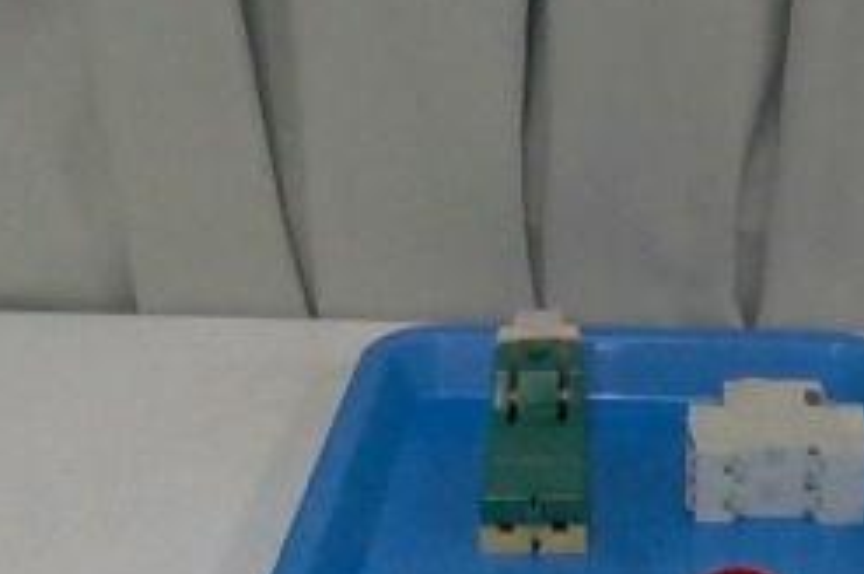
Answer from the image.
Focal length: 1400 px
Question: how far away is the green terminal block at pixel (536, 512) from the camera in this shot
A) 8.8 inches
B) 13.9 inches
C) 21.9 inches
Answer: C

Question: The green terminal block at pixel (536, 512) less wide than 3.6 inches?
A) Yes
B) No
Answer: A

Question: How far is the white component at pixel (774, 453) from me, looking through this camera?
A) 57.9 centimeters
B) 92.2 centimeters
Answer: A

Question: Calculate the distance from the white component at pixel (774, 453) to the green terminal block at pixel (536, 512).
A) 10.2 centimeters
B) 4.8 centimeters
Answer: A

